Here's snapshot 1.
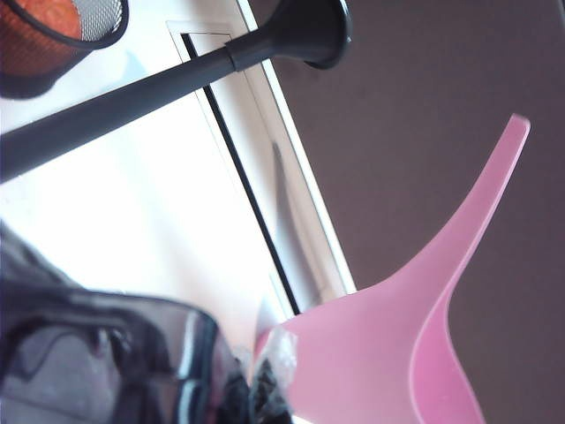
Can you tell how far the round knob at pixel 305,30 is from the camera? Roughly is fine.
About 0.22 m
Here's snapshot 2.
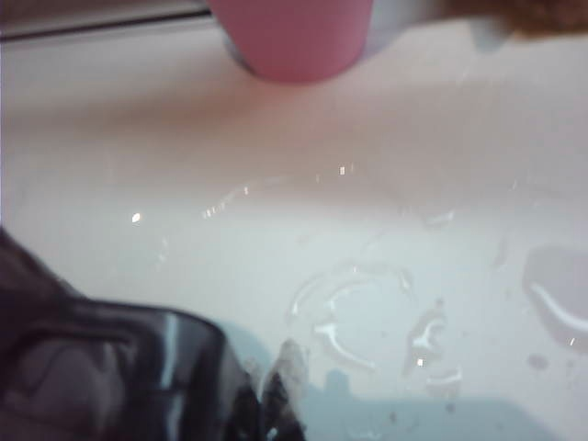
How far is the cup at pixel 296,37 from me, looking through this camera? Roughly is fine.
About 0.24 m
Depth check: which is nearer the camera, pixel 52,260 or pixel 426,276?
Pixel 426,276
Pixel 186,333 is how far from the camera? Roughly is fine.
About 0.18 m
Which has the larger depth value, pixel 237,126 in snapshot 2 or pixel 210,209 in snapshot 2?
Pixel 237,126 in snapshot 2
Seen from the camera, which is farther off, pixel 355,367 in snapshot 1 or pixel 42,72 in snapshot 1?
Pixel 355,367 in snapshot 1
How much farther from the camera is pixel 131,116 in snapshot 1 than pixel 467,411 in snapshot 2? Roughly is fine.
0.08 m
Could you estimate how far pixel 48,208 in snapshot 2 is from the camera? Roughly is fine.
About 0.26 m
